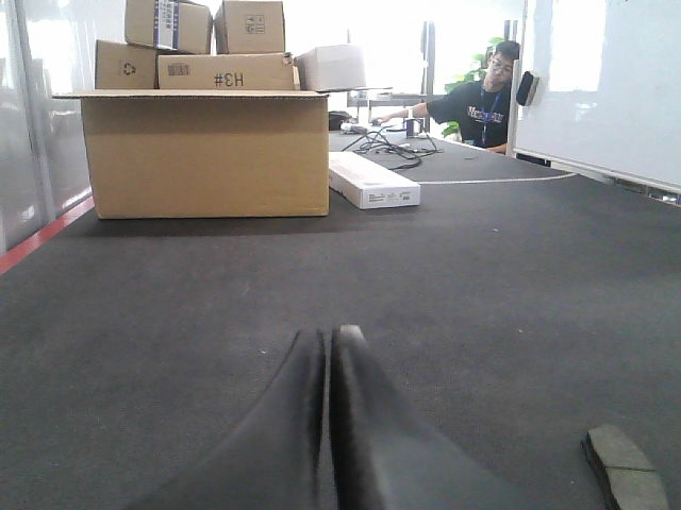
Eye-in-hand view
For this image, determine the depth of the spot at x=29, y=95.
Approximately 102 cm
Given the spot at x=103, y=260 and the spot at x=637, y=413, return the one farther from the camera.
The spot at x=103, y=260
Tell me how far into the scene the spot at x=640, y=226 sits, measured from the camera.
Approximately 98 cm
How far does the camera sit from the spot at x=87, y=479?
Approximately 36 cm
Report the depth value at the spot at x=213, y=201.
Approximately 103 cm
